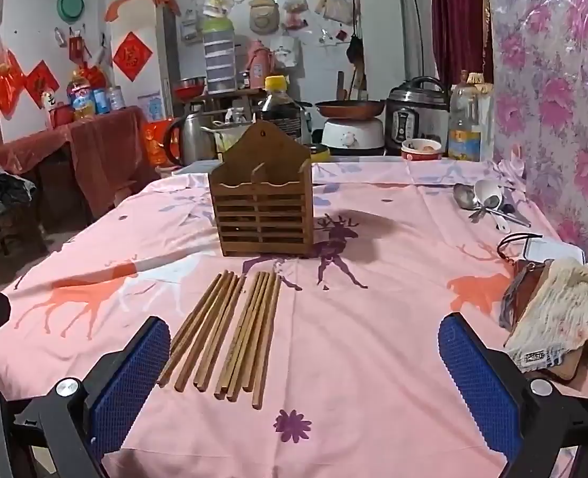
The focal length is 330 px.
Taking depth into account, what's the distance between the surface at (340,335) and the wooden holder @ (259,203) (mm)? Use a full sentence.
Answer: Measured in 3D, the distance from the surface at (340,335) to the wooden holder @ (259,203) is 226 millimetres.
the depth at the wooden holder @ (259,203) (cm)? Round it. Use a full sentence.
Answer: The depth of the wooden holder @ (259,203) is 47 centimetres.
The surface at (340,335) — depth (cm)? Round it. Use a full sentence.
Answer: From where the picture was taken, the surface at (340,335) is about 33 centimetres away.
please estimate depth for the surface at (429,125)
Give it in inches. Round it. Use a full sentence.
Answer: The surface at (429,125) has a depth from the camera of 39 inches.
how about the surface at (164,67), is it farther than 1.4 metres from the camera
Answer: yes
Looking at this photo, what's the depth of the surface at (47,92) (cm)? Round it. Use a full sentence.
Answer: The camera sees the surface at (47,92) at a depth of 151 centimetres.
